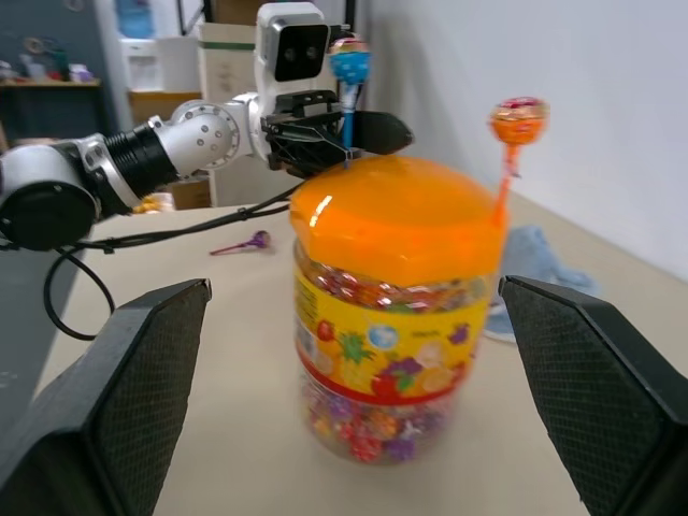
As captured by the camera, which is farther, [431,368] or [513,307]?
[431,368]

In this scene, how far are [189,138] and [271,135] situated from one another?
0.076 metres

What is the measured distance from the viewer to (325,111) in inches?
12.87

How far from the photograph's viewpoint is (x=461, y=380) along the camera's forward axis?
0.981 ft

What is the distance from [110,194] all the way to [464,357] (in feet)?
0.977

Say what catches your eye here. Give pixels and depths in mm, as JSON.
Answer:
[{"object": "purple lollipop", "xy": [251, 243], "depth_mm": 596}]

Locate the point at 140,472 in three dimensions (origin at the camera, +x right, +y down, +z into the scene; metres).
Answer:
(-0.031, 0.034, 0.066)

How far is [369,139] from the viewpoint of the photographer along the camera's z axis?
309 millimetres

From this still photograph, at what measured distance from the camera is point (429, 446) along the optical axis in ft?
1.083

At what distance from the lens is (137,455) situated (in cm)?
6.5

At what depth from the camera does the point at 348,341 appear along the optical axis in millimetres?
261

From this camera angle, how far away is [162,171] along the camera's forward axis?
35.5 cm

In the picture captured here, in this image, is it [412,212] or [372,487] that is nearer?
[412,212]

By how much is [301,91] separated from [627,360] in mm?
317

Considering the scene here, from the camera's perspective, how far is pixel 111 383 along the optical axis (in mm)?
60

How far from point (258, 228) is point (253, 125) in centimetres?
29.9

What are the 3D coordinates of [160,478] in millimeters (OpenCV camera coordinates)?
(-30, 38, 72)
